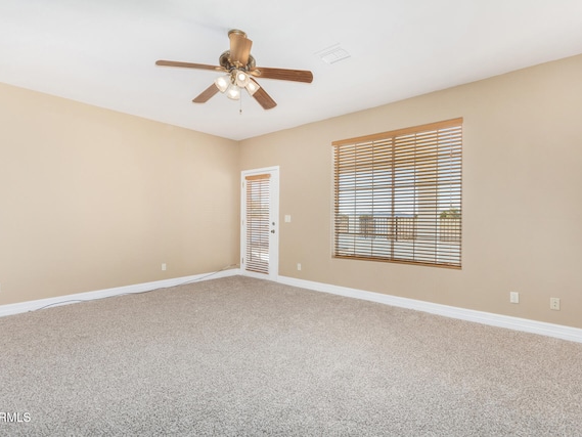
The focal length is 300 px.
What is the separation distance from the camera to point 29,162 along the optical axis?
11.7 feet

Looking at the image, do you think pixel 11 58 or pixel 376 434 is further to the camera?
pixel 11 58

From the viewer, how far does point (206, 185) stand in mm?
5497

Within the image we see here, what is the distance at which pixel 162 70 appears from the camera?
3073 mm

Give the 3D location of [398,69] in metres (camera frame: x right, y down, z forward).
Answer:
(1.11, -1.55, 3.11)

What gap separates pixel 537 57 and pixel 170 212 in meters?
5.08

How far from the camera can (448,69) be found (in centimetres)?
312

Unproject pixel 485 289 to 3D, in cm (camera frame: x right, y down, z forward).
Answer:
(215, 78, 335)

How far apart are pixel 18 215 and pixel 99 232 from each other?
2.93 feet

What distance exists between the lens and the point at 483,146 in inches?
133

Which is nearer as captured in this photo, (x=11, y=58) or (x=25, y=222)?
(x=11, y=58)

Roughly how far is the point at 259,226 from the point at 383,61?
3.58m

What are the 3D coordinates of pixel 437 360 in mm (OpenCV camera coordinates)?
(1176, 1146, 2427)

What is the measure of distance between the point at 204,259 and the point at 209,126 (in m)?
2.37

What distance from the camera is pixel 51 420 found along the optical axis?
1.63 metres

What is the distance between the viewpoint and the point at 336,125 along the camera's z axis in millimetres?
4644

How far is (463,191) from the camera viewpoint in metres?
3.49

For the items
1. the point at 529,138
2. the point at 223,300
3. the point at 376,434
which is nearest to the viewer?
the point at 376,434

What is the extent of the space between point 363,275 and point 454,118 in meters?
2.32

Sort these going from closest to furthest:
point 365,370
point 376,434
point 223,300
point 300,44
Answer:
point 376,434 → point 365,370 → point 300,44 → point 223,300

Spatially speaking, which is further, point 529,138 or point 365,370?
point 529,138

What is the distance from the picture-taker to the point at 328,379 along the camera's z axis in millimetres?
2119

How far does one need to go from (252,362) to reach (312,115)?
11.7 feet
